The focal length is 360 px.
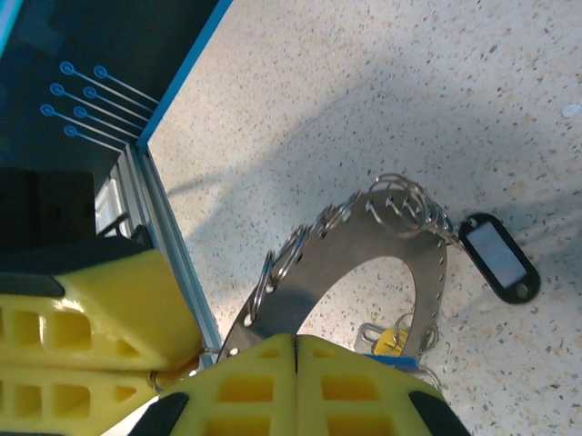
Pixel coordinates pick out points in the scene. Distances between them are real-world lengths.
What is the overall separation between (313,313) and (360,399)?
0.185 metres

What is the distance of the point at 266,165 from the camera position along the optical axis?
33.7 centimetres

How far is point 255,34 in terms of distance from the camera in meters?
0.419

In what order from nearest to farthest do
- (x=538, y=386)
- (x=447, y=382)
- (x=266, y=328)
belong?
(x=266, y=328) → (x=538, y=386) → (x=447, y=382)

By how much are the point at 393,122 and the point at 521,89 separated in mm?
79

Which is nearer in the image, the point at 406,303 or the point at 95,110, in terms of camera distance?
the point at 406,303

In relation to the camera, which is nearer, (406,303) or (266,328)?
(266,328)

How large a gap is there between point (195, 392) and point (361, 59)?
28.9cm

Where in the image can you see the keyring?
(314, 277)

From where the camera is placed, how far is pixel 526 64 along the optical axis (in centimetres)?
20.0

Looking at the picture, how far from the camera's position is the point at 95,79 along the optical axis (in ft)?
1.765

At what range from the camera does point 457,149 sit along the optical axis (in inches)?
8.44

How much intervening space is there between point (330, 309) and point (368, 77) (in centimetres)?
18.1

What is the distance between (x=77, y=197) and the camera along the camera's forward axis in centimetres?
14.6

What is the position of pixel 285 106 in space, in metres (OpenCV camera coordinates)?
(-0.007, -0.111, 0.342)

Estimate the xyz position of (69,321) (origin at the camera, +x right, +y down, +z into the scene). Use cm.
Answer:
(-6.0, 2.7, 9.5)

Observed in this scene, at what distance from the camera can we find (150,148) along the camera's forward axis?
548 millimetres

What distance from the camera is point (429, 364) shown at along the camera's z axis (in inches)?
7.56

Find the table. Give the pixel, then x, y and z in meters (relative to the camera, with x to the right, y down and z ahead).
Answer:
[382, 82], at (0.068, -0.106, 0.269)
